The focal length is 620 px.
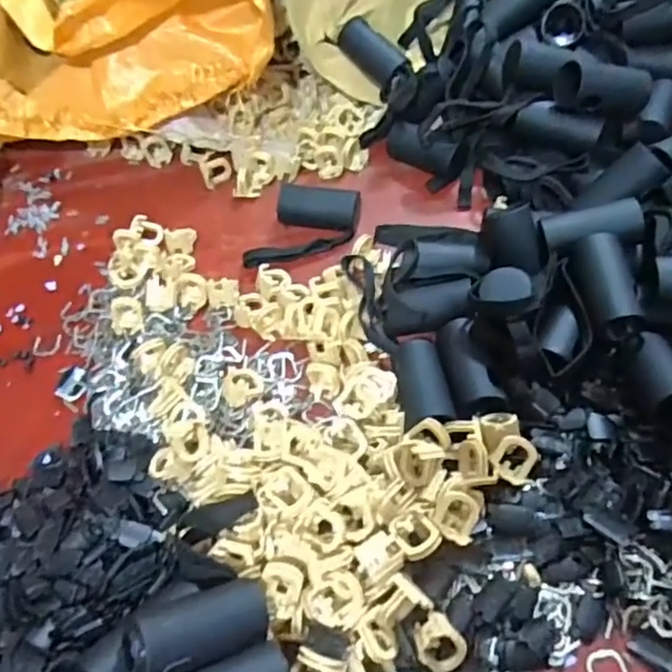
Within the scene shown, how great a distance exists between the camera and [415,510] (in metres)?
0.329

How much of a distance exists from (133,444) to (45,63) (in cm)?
45.3

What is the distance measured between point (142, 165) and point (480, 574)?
43.0 cm

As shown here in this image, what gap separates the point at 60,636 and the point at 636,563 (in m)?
0.294

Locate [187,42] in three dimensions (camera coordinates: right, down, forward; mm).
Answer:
(-124, -244, 513)

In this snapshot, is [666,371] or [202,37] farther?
[202,37]

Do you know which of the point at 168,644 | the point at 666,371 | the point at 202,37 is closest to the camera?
the point at 168,644

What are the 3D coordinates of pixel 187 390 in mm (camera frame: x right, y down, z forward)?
(-96, 35, 403)

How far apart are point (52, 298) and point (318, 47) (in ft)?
0.990

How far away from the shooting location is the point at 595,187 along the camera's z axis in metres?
0.422

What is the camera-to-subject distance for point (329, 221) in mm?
469

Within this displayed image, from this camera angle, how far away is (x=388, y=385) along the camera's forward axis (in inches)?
14.48

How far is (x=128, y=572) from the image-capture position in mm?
332

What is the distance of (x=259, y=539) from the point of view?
1.128 feet

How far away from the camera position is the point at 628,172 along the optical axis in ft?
1.342

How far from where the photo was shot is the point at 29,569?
1.102 ft

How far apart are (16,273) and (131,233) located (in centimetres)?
10.1

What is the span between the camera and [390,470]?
344 millimetres

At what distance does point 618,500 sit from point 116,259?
379 mm

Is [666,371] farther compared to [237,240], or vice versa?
[237,240]

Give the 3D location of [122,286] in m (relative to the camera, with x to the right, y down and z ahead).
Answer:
(-0.160, -0.037, 0.466)

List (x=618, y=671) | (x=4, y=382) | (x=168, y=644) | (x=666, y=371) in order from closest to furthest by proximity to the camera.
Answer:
(x=168, y=644)
(x=618, y=671)
(x=666, y=371)
(x=4, y=382)
